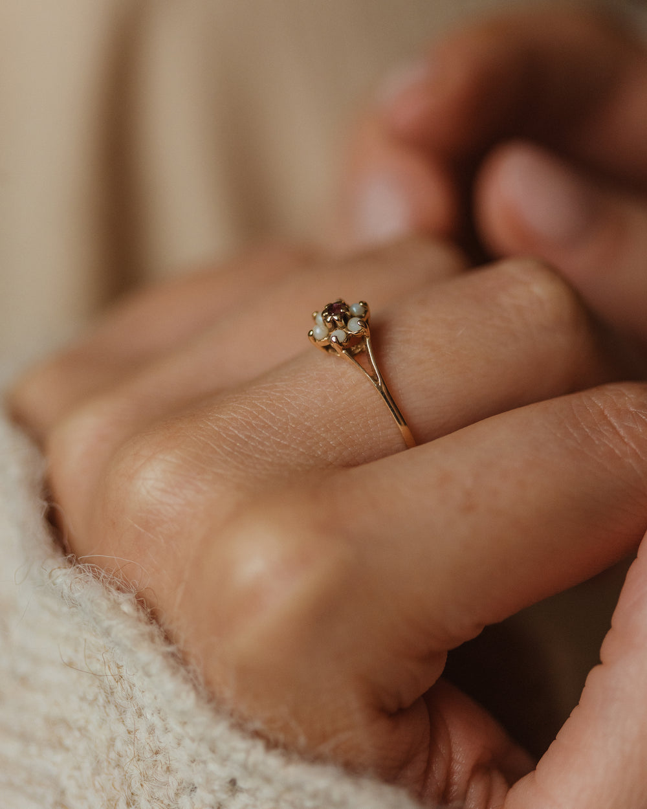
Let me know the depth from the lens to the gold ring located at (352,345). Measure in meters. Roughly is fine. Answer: Looks like 0.12 m.
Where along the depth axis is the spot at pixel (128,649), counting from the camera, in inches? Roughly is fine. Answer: Estimated at 4 in.
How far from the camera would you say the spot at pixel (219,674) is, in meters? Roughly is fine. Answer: It's about 0.10 m away.
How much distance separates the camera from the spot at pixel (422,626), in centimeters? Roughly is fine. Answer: Its depth is about 10 cm.
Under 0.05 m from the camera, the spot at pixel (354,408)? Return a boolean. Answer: False
